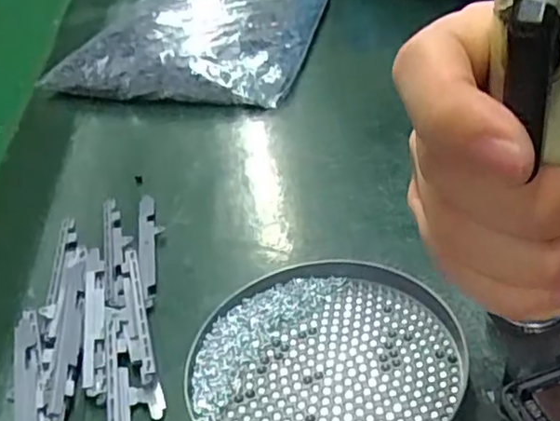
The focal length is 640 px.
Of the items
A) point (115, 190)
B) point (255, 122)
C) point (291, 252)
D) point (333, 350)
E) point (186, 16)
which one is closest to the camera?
point (333, 350)

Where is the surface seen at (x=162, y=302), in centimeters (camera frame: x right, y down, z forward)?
(-5.7, 4.5, 33.3)

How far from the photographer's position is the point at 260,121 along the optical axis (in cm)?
47.0

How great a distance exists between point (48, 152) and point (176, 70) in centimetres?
10.9

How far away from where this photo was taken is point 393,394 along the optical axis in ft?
0.859

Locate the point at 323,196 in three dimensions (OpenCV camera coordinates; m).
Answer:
(0.026, -0.008, 0.387)

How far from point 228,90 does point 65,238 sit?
0.562ft

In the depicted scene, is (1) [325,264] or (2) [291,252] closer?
(1) [325,264]

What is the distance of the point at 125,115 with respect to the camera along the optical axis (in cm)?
50.8

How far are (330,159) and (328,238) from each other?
0.081m

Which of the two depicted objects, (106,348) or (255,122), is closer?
(106,348)

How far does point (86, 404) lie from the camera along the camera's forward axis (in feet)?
0.935

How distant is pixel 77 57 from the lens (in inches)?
20.24

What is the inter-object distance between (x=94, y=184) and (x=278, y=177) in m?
0.115

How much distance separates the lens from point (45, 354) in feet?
1.002

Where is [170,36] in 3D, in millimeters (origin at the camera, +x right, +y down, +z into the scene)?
(-83, -135, 514)

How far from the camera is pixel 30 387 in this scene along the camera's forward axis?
29.3 cm

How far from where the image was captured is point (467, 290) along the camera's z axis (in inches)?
7.31

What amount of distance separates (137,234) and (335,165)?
0.129m

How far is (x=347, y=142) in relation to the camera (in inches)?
17.16

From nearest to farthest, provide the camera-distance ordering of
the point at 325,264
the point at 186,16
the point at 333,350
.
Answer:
1. the point at 333,350
2. the point at 325,264
3. the point at 186,16

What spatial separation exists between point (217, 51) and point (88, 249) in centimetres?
21.0
